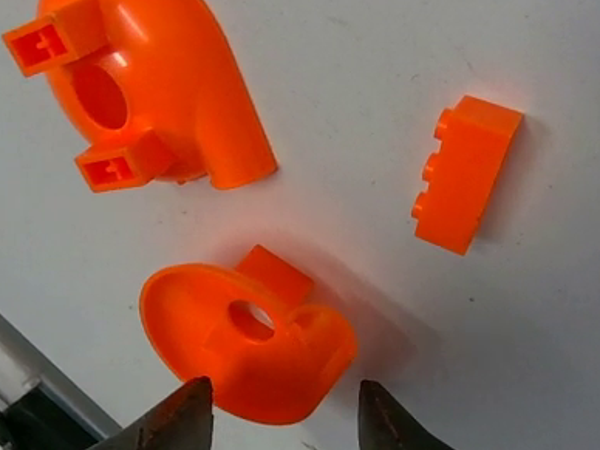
**What's the small orange brick's width? [cm]**
1.2 cm

**Give the true size of the small orange brick along its longest axis. [cm]**
2.5 cm

**what is distance of the small orange brick to the camera
[cm]**
9.5 cm

